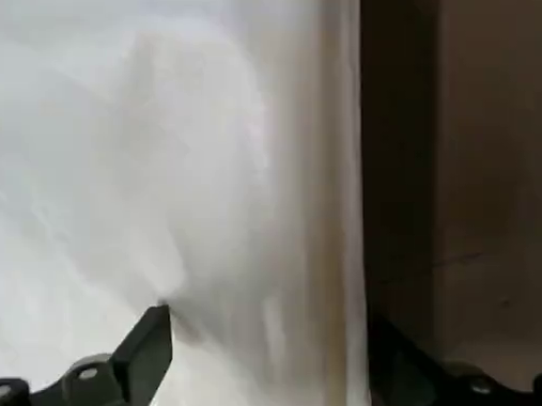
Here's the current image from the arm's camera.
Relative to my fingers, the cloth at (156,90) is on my left.
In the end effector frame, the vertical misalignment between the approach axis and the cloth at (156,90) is three inches up.
